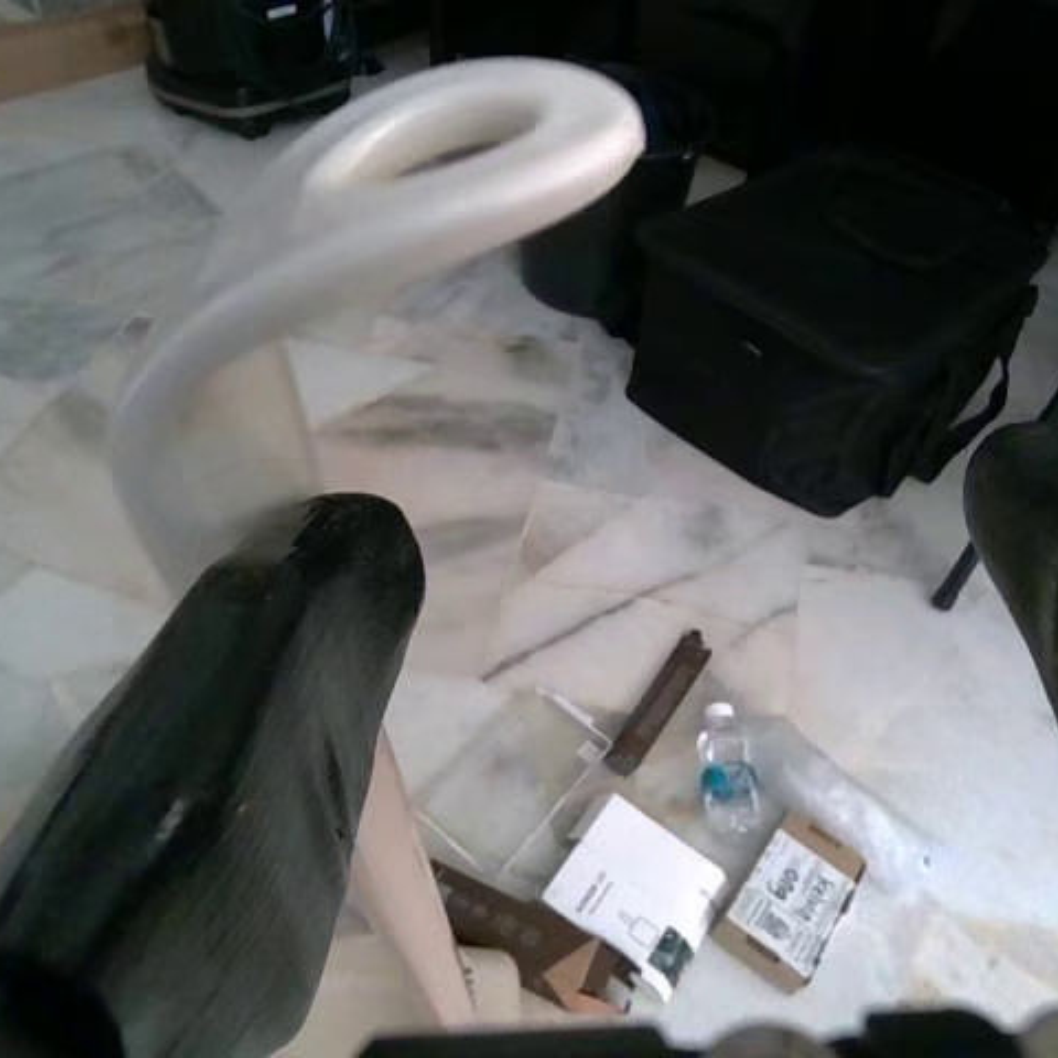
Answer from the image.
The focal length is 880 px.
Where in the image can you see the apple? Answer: This photo doesn't show any apple.
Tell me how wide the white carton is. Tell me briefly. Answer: Measured across, the white carton comes to 0.126 metres.
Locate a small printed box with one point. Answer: (787, 895)
